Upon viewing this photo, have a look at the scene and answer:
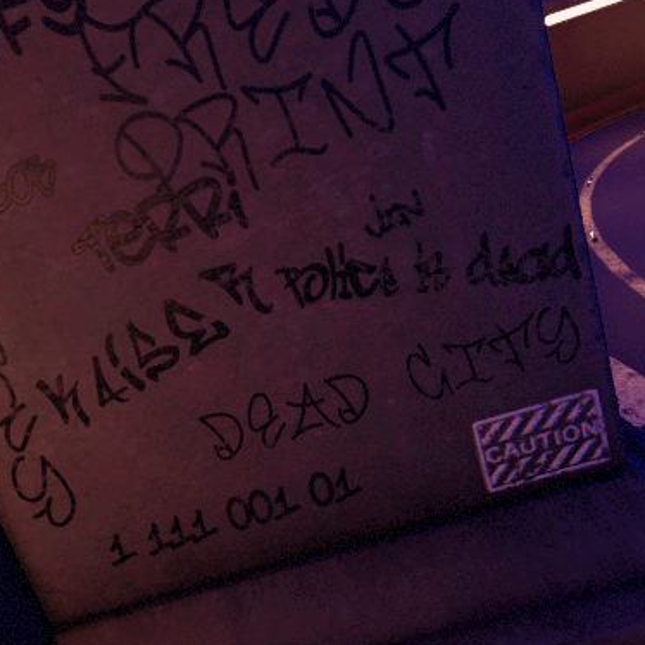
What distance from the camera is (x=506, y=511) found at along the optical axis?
449cm

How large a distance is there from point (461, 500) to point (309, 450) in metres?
1.21

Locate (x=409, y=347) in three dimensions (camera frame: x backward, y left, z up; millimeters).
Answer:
(-3989, -572, -151)

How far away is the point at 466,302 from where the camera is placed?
394 centimetres

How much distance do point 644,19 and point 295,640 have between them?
176 feet

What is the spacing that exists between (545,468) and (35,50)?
4.51m

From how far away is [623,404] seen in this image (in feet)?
42.6

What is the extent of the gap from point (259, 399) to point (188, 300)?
875 mm

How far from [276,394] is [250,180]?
1.51 m

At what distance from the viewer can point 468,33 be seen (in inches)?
132

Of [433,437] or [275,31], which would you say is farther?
[433,437]

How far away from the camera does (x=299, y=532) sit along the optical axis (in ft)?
14.3

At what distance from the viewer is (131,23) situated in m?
3.02

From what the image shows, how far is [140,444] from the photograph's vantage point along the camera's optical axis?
3947 mm

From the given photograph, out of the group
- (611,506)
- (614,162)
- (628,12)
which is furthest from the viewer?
(628,12)

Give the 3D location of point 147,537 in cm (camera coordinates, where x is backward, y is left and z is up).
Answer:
(-421, 135, -161)

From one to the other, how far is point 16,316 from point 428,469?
3138 mm

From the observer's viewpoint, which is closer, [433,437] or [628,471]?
[433,437]

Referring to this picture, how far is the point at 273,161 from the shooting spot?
342 cm

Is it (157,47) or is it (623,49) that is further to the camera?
(623,49)

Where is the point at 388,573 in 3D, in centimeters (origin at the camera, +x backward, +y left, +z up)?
(-439, -44, -182)

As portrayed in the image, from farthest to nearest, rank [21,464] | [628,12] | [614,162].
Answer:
1. [628,12]
2. [614,162]
3. [21,464]

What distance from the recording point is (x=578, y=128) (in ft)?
141
